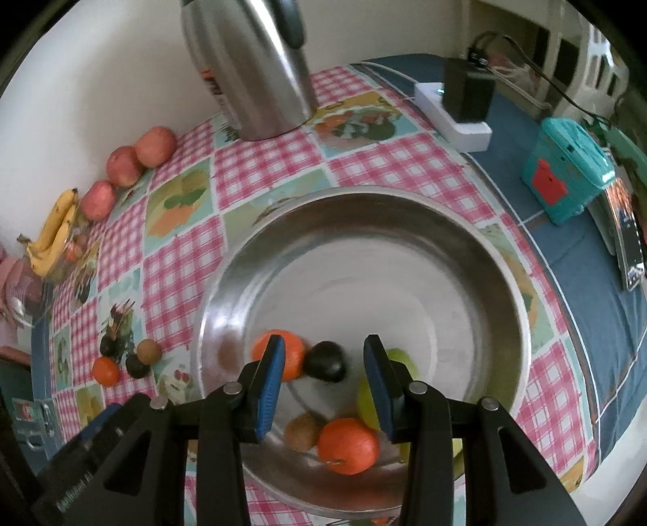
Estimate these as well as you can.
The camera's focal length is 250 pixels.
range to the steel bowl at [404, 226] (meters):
0.18
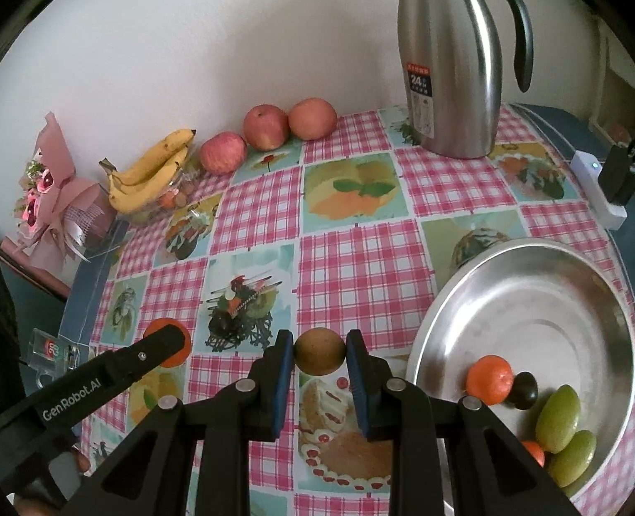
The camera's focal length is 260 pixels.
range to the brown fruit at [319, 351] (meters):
0.11
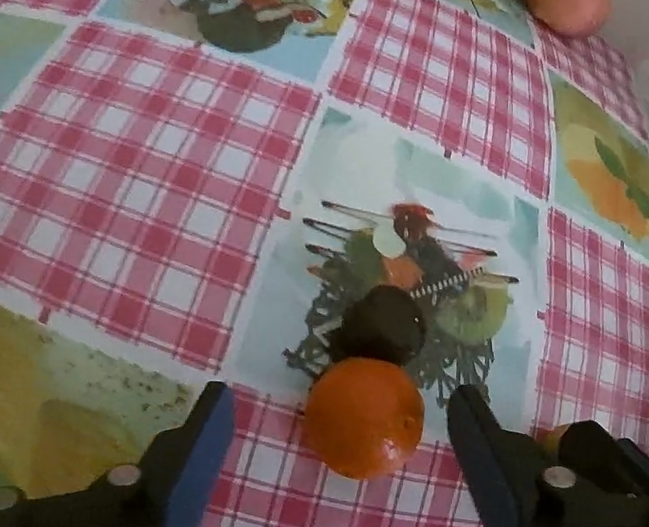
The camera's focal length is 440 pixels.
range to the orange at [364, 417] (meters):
0.11
